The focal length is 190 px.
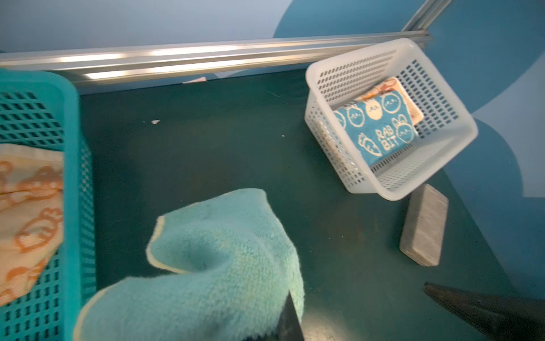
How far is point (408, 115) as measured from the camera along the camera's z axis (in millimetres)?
446

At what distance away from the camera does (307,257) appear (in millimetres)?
341

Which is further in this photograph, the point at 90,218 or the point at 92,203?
the point at 92,203

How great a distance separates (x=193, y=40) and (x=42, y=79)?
0.656ft

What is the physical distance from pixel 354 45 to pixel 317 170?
27.5cm

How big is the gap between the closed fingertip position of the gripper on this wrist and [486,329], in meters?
0.213

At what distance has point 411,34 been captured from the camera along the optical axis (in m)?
0.488

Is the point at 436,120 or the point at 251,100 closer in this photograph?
the point at 251,100

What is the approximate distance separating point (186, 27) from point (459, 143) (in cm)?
54.6

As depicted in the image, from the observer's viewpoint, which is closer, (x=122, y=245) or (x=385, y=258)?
(x=122, y=245)

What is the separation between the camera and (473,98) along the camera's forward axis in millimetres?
461

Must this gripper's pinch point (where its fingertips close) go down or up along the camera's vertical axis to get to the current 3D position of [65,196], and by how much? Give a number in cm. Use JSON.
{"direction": "up", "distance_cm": 4.2}

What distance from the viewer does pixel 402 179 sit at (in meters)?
0.347

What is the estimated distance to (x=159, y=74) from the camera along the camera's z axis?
299 mm

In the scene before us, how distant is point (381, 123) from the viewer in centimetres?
42.4

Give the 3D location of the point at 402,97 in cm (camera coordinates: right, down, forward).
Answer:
(31.4, -19.3, 44.8)

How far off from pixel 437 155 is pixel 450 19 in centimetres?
34.0

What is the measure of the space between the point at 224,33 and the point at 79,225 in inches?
13.09

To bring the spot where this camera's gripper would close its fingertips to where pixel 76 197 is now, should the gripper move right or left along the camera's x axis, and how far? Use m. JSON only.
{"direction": "left", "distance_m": 0.191}

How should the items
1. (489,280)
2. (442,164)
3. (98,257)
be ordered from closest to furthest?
(98,257), (442,164), (489,280)

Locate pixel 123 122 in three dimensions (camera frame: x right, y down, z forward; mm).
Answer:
(-244, -98, 319)

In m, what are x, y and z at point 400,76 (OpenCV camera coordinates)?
(0.327, -0.252, 0.472)

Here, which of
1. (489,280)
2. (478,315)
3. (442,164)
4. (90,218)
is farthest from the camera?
(489,280)

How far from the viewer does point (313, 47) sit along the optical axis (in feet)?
1.267

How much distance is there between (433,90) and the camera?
0.437 metres

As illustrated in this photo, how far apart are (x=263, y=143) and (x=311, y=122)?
107mm

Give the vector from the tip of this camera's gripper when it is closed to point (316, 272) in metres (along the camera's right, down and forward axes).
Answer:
(0.085, 0.093, 0.244)
